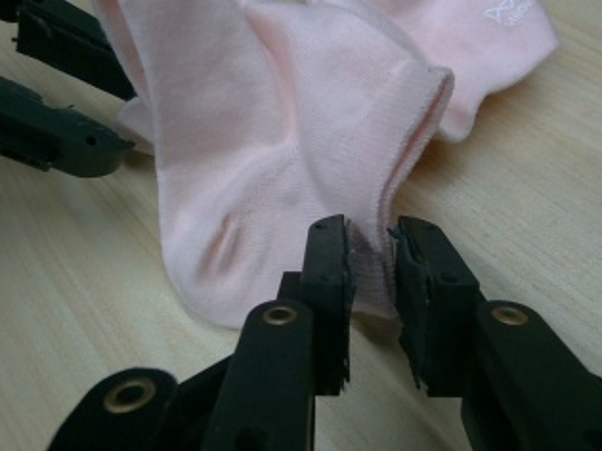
From the camera's point of view, is the point at (109, 400) or the point at (446, 29) farther away? the point at (446, 29)
How far from the camera would you say the sock at (257, 140) is? Use centimeters. A rough figure will do. 13cm
Need the farther of the point at (488, 436) and the point at (56, 343) from the camera. the point at (56, 343)
Check which of the point at (409, 205) and the point at (580, 276) is farther from the camera. the point at (409, 205)
what depth is the point at (344, 417) at
Use centimeters. A rough figure will do. 11cm
Find the distance between the point at (56, 343) and the sock at (257, 140). Use centimeters. A rough figure will do. 9cm
